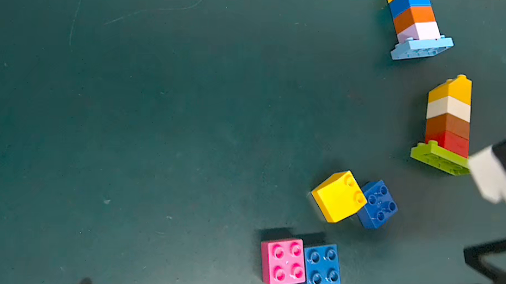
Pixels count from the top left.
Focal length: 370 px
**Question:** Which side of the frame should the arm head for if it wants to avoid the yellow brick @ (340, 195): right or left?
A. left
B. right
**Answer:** A.

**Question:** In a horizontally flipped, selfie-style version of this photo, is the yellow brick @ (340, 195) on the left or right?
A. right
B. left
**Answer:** B.

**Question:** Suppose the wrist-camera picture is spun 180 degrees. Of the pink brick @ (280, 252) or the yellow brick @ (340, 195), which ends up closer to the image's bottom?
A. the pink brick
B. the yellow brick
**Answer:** B.

